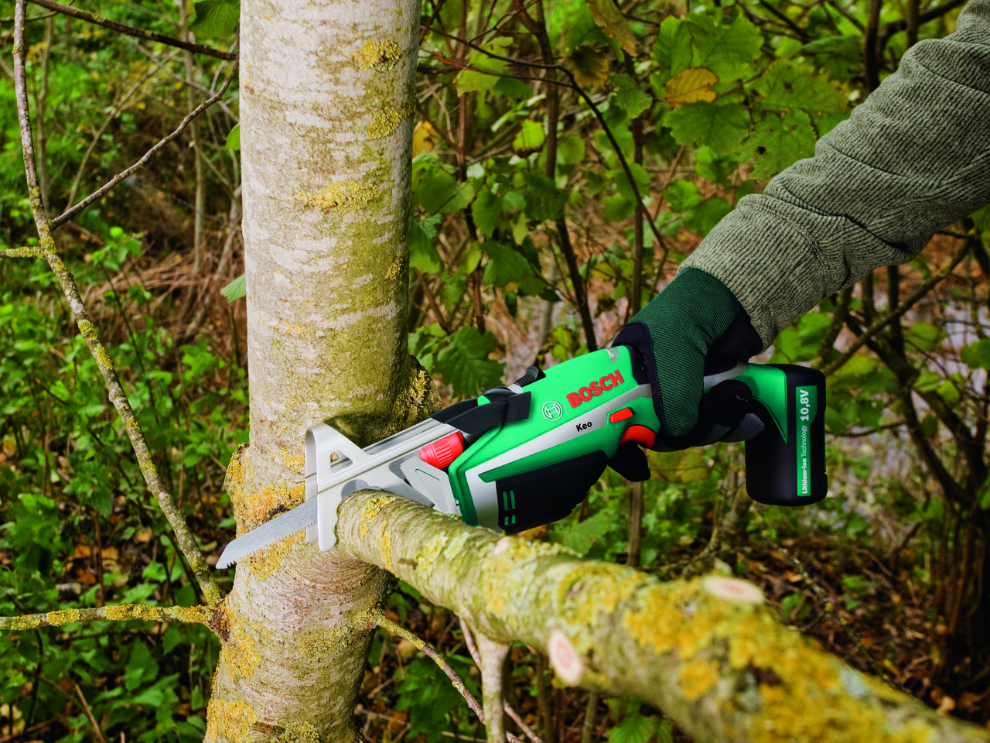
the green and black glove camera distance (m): 0.63
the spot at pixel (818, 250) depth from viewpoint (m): 0.67
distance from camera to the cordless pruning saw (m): 0.59
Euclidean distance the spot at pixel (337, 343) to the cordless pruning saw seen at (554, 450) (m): 0.19
